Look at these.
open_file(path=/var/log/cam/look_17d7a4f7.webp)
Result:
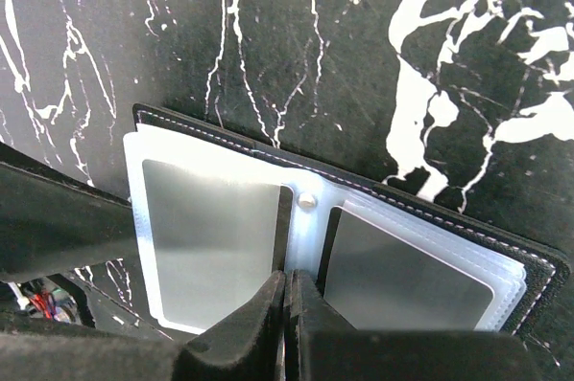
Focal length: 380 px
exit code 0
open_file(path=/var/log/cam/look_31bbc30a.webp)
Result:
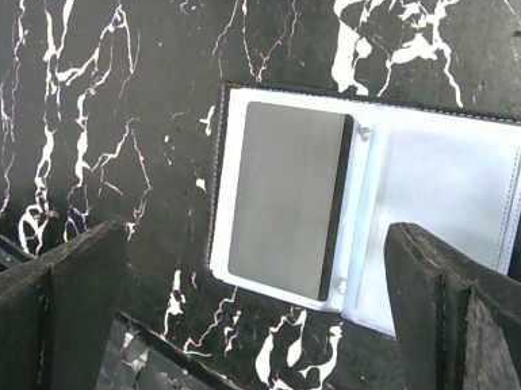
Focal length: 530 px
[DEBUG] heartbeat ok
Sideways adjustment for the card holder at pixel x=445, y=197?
Right 7.4cm.
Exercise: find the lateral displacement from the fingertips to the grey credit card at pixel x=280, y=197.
Right 0.8cm.
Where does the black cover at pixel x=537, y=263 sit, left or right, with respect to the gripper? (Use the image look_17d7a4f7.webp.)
Right.
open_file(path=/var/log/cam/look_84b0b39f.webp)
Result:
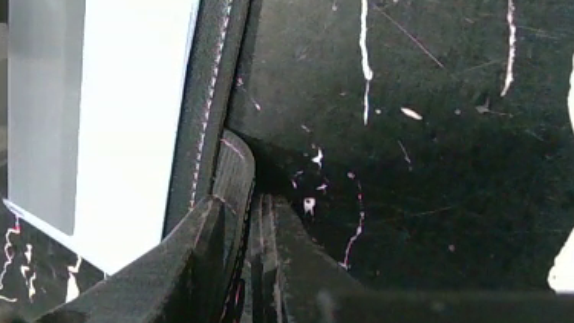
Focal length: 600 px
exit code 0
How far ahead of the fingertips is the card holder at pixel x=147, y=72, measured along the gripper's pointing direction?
2.6cm.
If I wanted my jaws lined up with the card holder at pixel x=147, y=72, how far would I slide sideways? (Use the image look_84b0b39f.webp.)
Left 2.2cm.
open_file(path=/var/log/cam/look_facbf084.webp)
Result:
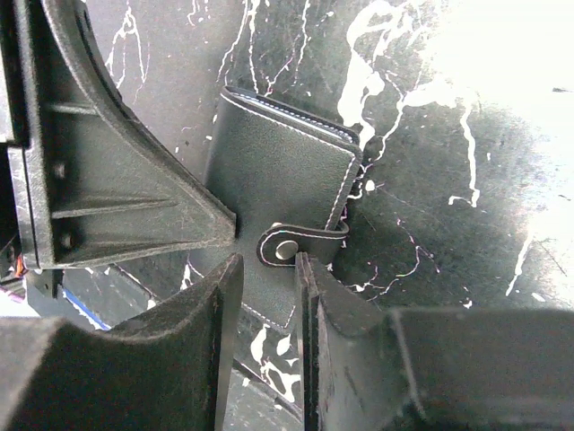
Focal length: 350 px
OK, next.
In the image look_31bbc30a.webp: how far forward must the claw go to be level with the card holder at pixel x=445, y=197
4.6cm.
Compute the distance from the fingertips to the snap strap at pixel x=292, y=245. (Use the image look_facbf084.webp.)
1.4cm.
